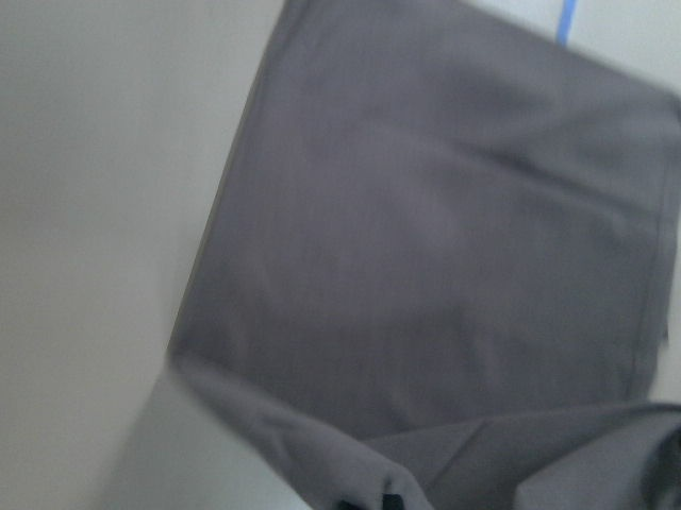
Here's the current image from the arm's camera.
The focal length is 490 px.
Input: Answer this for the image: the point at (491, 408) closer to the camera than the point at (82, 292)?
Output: no
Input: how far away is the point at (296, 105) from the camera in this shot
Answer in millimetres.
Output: 296 mm
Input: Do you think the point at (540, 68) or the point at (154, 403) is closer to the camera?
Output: the point at (154, 403)
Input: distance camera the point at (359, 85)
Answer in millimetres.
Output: 307 mm
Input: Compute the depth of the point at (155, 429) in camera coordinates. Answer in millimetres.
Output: 270 mm
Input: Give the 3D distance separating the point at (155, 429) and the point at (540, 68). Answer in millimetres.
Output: 335 mm
